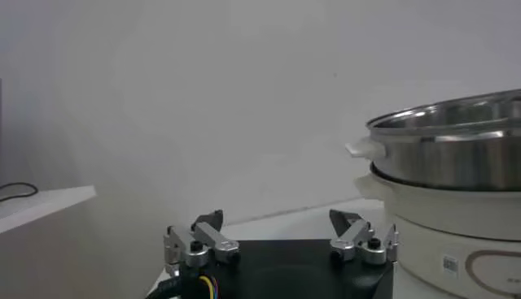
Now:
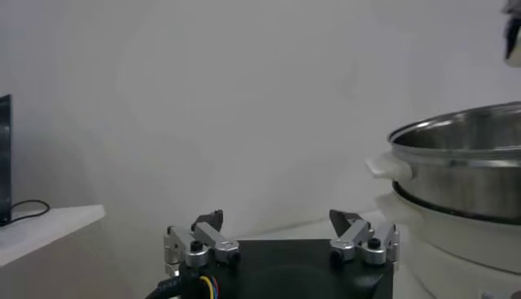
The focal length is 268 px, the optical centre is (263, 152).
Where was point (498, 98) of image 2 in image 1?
[468, 97]
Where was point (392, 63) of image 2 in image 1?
[373, 61]
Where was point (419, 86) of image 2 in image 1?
[398, 83]
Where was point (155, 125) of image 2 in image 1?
[145, 114]
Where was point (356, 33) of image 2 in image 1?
[340, 32]
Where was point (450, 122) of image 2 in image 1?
[423, 113]
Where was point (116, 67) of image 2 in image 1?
[108, 55]
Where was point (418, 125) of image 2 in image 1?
[394, 115]
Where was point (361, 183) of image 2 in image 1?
[343, 174]
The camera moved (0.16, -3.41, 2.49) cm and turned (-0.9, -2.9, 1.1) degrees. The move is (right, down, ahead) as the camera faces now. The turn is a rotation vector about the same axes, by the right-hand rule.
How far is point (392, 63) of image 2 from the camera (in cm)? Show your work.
Match in image 1: (373, 61)
Lens distortion: small
Corrected for the turn = (373, 61) rotated by (0.9, 2.9, -1.1) degrees = (388, 52)
Shift in y = 52 - 63 = -11 px
Pixels from centre = 52 - 152 = -100 px
Depth = (focal length * move down - pixels from centre * move ahead) / shift = (268 * (-3.41) - (-100) * 2.49) / (-11) = (-913.88 - (-249)) / (-11) = -664.88 / (-11) = 60.4 cm
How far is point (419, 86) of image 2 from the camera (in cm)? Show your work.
Match in image 1: (398, 83)
Lens distortion: small
Corrected for the turn = (398, 83) rotated by (0.9, 2.9, -1.1) degrees = (415, 74)
Shift in y = 74 - 86 = -12 px
Pixels from centre = 74 - 152 = -78 px
Depth = (focal length * move down - pixels from centre * move ahead) / shift = (268 * (-3.41) - (-78) * 2.49) / (-12) = (-913.88 - (-194.22)) / (-12) = -719.66 / (-12) = 60.0 cm
